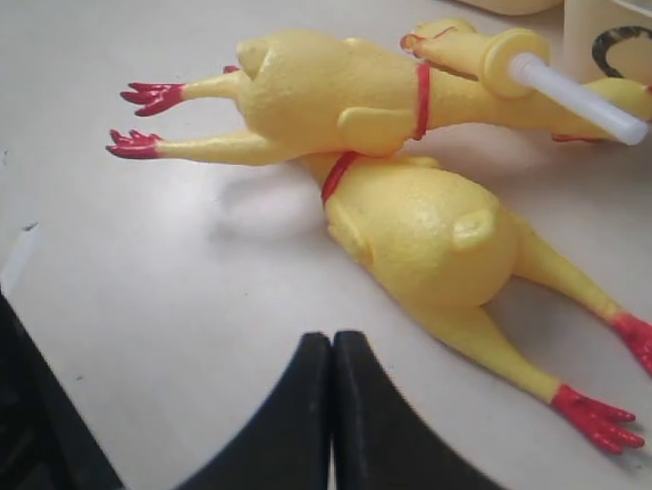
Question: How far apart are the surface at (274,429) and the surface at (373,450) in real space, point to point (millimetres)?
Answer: 15

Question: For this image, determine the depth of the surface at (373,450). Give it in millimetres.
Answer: 74

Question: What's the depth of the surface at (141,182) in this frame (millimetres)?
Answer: 482

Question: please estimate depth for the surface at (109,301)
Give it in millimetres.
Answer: 435

